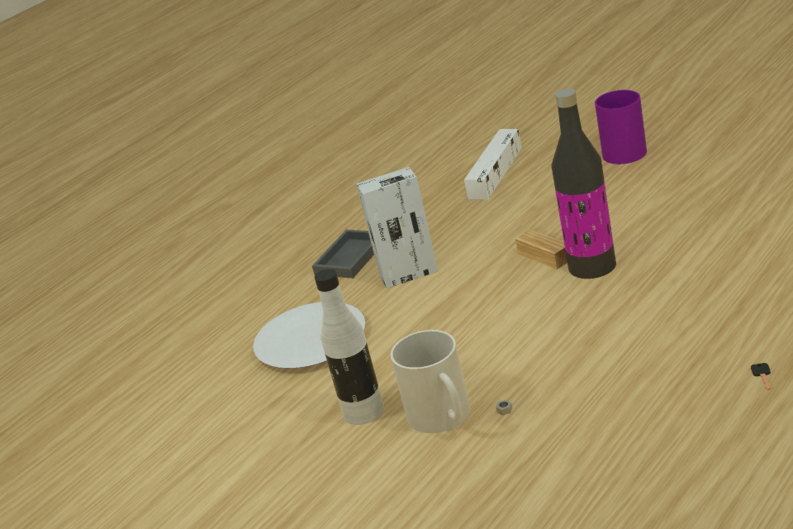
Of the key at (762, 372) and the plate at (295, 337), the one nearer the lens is the key.
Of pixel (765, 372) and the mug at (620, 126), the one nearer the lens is pixel (765, 372).
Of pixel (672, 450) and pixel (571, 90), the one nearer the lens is pixel (672, 450).
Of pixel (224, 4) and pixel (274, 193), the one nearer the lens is pixel (274, 193).
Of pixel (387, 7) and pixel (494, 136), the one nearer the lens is pixel (494, 136).
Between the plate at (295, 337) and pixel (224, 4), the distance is 1.94 metres.
